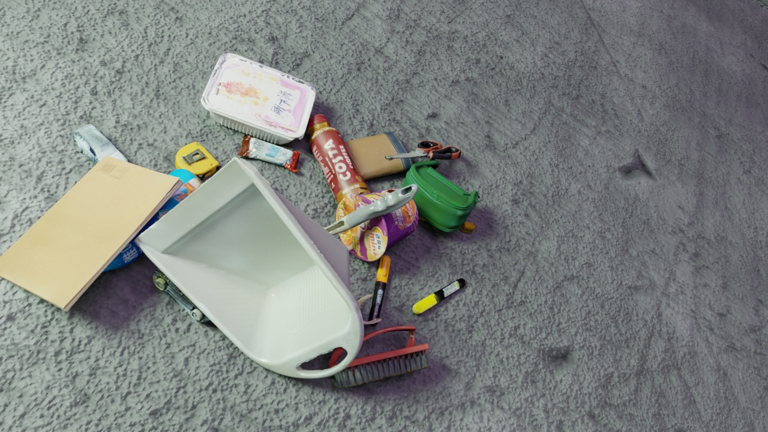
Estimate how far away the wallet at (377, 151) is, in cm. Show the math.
Edge pixels: (353, 161), (406, 149)
Physical size parallel to the image plane ≈ 9.9 cm
Apparent size = √((406 − 353)² + (161 − 149)²) = 54 px
Focal length ≈ 550 px
Depth = focal length × physical size / apparent size = 550 × 9.9 / 54 = 100.8 cm
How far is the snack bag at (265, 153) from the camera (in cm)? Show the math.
Edge pixels: (241, 144), (297, 161)
Physical size parallel to the image plane ≈ 9.8 cm
Apparent size = √((297 − 241)² + (161 − 144)²) = 59 px
Depth = focal length × physical size / apparent size = 550 × 9.8 / 59 = 91.4 cm
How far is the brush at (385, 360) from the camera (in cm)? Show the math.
Edge pixels: (329, 367), (427, 343)
Physical size parallel to the image plane ≈ 14.5 cm
Apparent size = √((427 − 329)² + (367 − 343)²) = 101 px
Depth = focal length × physical size / apparent size = 550 × 14.5 / 101 = 79.0 cm
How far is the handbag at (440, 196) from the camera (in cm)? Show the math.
Edge pixels: (407, 171), (467, 219)
Physical size parallel to the image plane ≈ 13.7 cm
Apparent size = √((467 − 407)² + (219 − 171)²) = 77 px
Depth = focal length × physical size / apparent size = 550 × 13.7 / 77 = 97.9 cm
